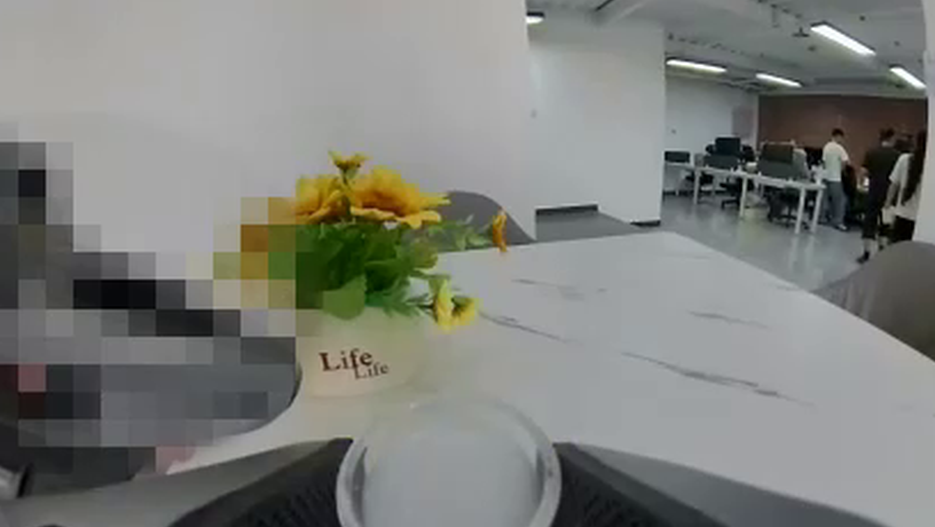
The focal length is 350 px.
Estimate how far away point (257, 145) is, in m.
1.067
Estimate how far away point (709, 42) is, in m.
3.759
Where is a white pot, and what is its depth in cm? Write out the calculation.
Pixel: (374, 351)
Edge pixels: (299, 352), (422, 352)
Size in the image = 422 − 299 = 123 px
Physical size ≈ 9.6 cm
Distance = focal length × physical size / size in the image = 350 × 9.6 / 123 = 27.3 cm
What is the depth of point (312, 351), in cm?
24.3
